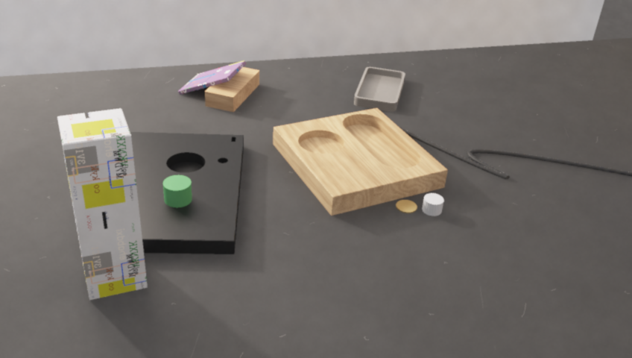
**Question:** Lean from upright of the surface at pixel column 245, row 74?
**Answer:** Roughly 90 degrees.

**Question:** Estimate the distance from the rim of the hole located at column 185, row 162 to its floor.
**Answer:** Roughly 1.2 centimetres.

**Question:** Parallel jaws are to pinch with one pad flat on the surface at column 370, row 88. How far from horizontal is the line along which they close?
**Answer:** Roughly 90 degrees.

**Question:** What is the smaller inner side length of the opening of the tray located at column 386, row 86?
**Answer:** Roughly 4.9 centimetres.

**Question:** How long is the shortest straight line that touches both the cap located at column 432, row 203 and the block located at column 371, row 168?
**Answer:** Roughly 2.0 centimetres.

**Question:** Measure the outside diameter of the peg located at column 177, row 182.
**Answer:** Roughly 2.6 centimetres.

